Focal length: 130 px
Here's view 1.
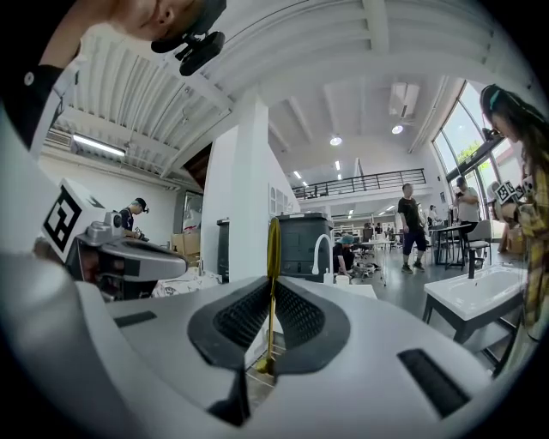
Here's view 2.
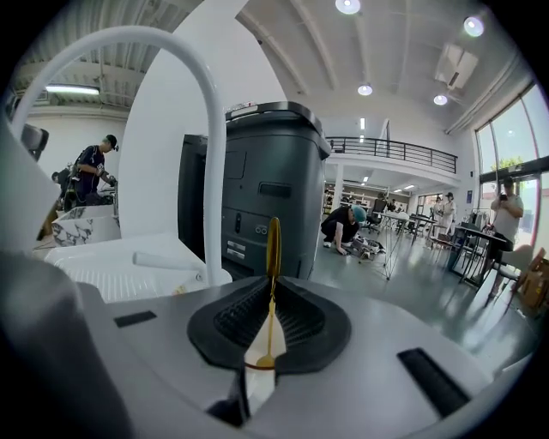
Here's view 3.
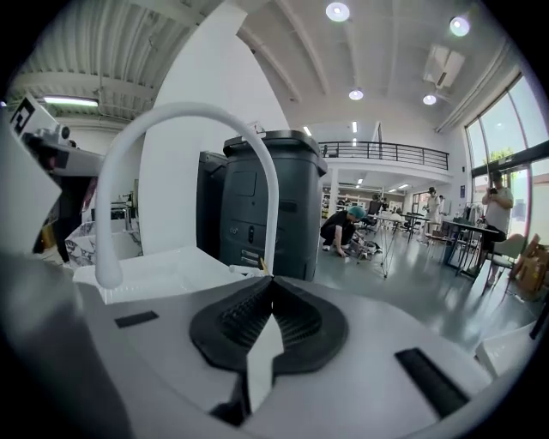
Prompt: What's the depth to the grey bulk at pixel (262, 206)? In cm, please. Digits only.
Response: 60

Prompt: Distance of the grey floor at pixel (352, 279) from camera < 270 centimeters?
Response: yep

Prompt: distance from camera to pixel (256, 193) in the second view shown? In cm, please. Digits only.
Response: 49

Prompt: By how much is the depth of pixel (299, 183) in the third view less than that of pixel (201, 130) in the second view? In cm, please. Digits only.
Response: 27

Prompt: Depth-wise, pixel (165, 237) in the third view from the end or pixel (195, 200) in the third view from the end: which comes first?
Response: pixel (195, 200) in the third view from the end

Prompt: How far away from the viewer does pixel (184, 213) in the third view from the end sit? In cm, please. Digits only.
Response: 210

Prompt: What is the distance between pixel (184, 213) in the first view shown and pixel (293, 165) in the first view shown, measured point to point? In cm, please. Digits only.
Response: 568

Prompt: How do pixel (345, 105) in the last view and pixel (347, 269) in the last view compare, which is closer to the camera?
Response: pixel (347, 269) in the last view

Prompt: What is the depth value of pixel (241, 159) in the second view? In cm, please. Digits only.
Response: 51

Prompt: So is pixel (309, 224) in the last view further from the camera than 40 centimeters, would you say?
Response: yep

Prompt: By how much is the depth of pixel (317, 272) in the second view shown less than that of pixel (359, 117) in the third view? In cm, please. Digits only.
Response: 259

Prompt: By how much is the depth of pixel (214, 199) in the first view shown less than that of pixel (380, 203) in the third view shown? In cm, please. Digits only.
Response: 115

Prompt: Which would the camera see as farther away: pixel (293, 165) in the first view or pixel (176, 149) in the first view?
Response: pixel (293, 165) in the first view

